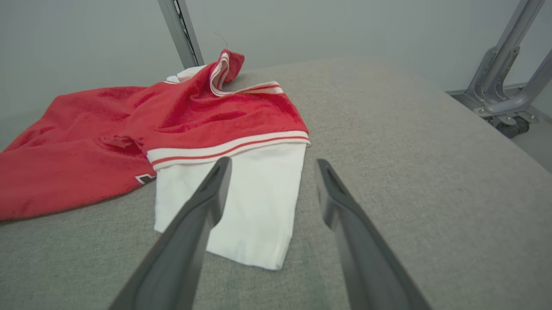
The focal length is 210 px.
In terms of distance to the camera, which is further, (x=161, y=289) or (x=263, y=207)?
(x=263, y=207)

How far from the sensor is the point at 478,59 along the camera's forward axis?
26.89 inches

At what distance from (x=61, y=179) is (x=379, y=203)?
0.286 metres

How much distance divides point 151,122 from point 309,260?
0.743 feet

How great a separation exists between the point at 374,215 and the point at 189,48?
65.7 cm

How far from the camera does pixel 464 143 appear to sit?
21.0 centimetres

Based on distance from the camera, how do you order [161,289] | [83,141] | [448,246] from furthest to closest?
[83,141] > [448,246] > [161,289]

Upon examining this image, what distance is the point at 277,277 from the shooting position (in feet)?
0.458

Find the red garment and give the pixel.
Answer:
(86, 137)

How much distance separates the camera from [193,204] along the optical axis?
7.8cm

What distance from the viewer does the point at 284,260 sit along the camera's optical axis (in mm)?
146

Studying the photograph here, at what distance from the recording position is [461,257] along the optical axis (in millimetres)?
138

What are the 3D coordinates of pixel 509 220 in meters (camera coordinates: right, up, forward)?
(0.179, -0.052, 0.152)

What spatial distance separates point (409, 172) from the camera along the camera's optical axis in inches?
7.44

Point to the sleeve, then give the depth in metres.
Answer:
(246, 202), 0.176 metres

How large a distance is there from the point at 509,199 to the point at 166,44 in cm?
73.9

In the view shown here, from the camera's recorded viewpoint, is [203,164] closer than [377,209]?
No

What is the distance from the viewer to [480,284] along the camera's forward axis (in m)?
0.125

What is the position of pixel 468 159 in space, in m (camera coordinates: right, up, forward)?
(0.185, -0.006, 0.195)
